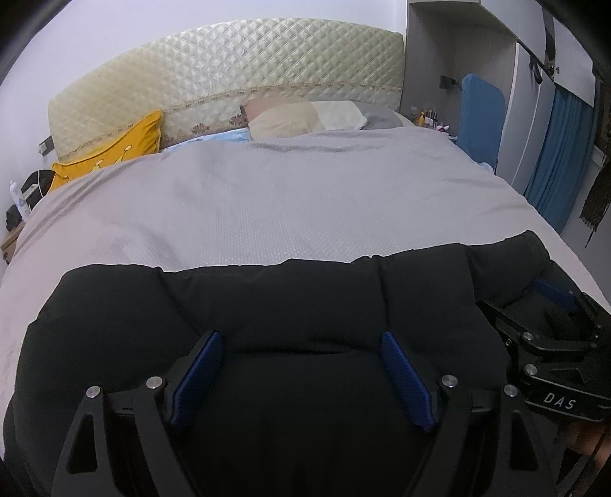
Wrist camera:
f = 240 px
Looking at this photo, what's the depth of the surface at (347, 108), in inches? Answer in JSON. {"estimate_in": 31}
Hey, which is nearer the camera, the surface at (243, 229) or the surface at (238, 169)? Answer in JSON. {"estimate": "surface at (243, 229)"}
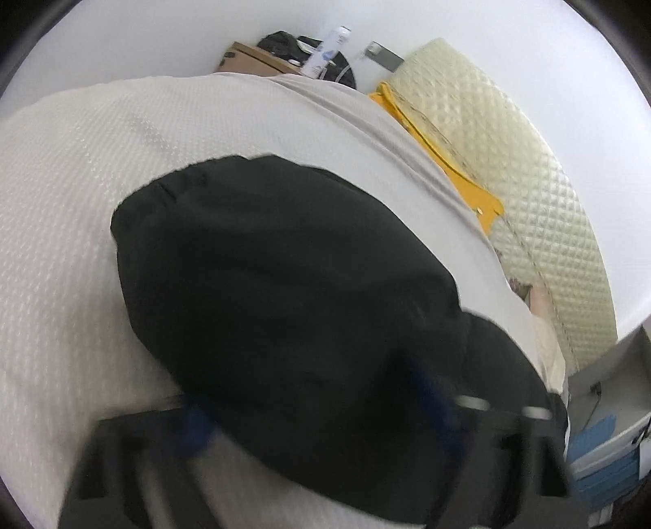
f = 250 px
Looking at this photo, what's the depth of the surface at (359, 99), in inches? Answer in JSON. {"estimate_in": 21}
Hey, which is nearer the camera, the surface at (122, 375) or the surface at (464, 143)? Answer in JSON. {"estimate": "surface at (122, 375)"}
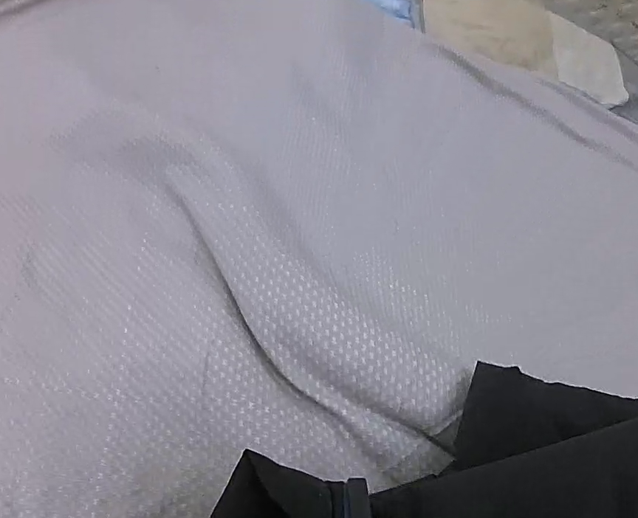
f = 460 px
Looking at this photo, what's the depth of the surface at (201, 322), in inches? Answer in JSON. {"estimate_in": 11}
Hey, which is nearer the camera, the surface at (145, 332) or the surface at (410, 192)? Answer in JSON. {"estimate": "surface at (145, 332)"}
